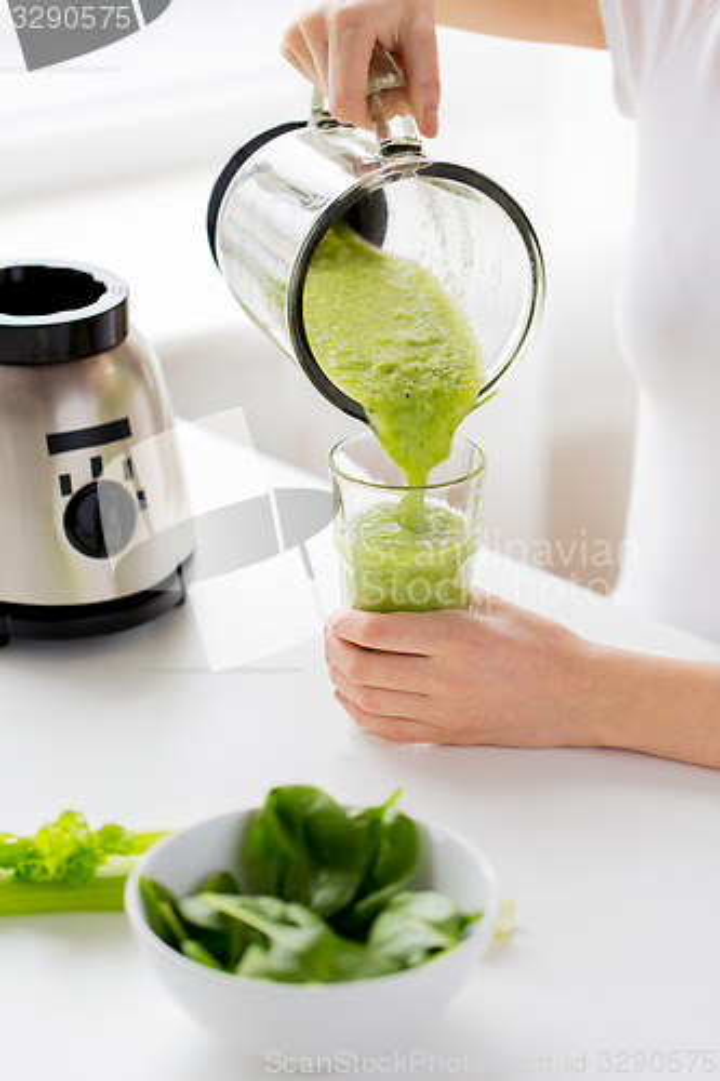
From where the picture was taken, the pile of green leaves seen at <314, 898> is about 34.8 in away.
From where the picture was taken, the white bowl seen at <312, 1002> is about 32.4 in away.
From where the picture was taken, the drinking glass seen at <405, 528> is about 41.8 in away.
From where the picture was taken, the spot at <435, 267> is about 43.6 in away.
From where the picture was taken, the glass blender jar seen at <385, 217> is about 43.6 in away.
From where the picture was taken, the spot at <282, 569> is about 50.1 in away.
